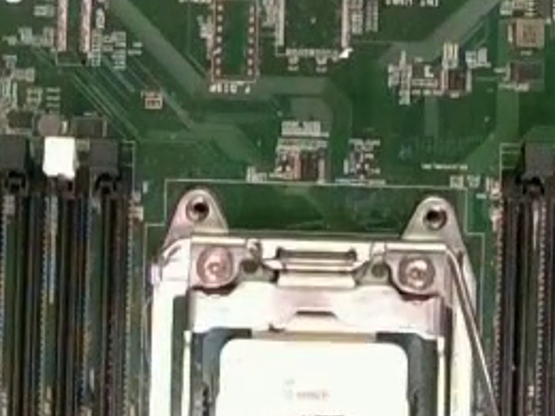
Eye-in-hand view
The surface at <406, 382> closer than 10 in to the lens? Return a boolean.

true

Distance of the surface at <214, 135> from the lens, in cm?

20 cm

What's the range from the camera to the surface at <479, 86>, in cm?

20 cm

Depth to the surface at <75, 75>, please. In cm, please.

20 cm

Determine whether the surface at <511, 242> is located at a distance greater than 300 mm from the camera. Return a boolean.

false

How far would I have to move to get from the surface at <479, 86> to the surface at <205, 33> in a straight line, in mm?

66 mm

